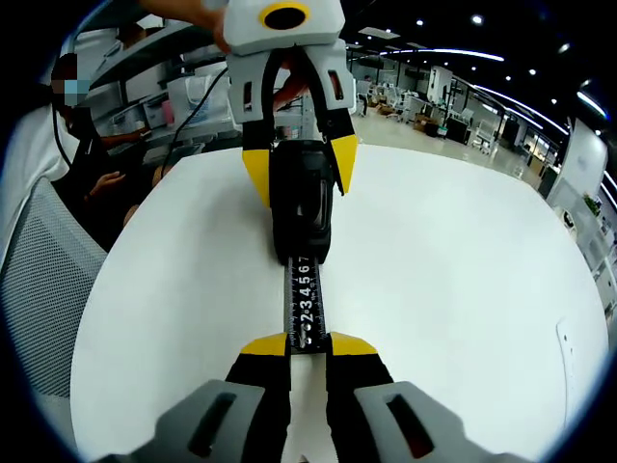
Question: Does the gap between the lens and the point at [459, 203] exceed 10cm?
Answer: yes

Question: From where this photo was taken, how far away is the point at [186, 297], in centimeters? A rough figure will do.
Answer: 14cm

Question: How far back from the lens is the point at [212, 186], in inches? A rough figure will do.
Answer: 10in

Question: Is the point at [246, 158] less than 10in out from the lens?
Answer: yes

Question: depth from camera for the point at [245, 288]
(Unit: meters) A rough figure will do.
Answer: 0.15m

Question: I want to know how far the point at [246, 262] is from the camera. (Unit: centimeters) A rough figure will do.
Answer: 17cm

